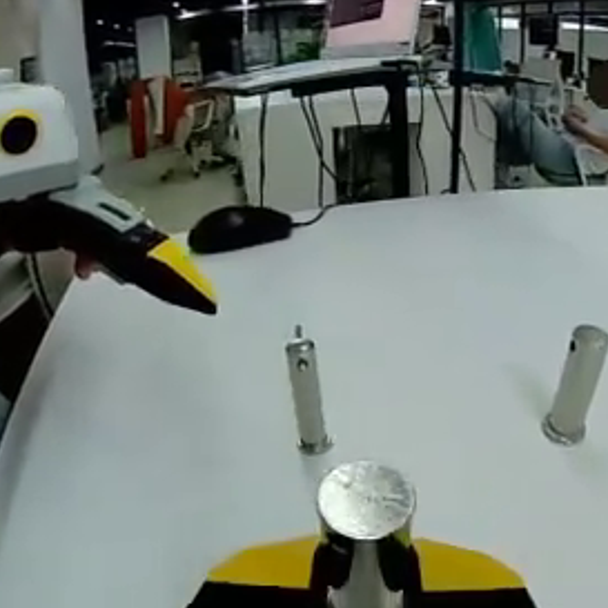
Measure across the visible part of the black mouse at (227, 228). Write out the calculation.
Actual size ~ 11.0 cm
Endpoints: (187, 237), (289, 216)
Size in the image = sqrt((289 - 187)**2 + (237 - 216)**2) = 104 px
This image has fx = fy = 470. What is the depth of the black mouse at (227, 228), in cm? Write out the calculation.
Distance from the camera = focal length * actual size / size in the image = 470 * 11.0 / 104 = 49.7 cm
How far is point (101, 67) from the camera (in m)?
4.371
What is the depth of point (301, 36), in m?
4.784
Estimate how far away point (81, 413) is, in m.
0.269
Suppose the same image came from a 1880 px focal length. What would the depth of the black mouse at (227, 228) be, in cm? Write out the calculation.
Distance from the camera = focal length * actual size / size in the image = 1880 * 11.0 / 104 = 198.8 cm
